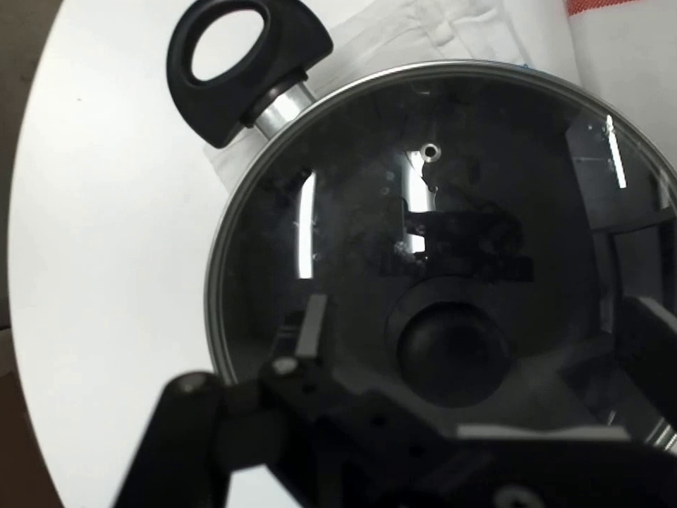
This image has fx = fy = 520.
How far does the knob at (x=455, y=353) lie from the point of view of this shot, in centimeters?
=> 20.5 centimeters
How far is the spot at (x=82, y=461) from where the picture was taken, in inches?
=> 17.5 inches
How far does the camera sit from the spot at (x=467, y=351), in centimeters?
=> 20.4 centimeters
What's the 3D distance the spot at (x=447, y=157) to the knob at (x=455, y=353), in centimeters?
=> 8.6 centimeters
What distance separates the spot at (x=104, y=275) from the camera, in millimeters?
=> 408 millimeters
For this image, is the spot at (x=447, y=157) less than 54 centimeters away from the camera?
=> yes
